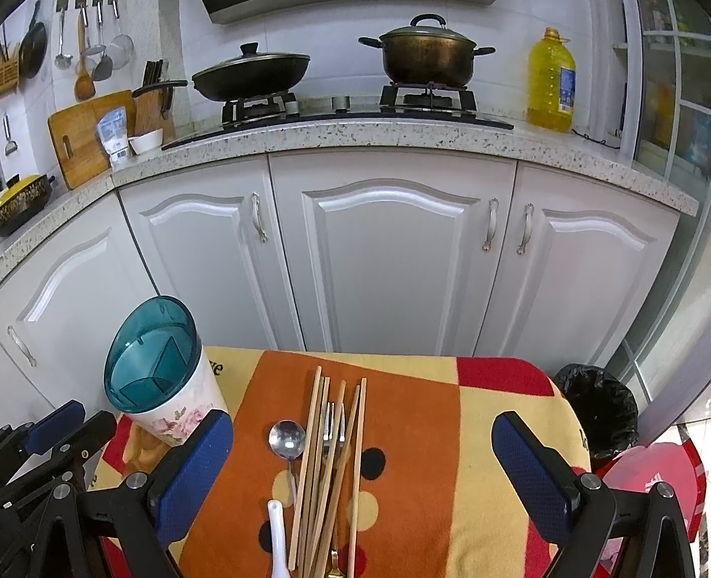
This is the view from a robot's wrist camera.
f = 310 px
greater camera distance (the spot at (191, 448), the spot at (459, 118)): the spot at (459, 118)
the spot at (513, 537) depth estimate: 19.4 cm
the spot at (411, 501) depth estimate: 24.3 cm
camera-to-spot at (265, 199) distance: 57.9 cm
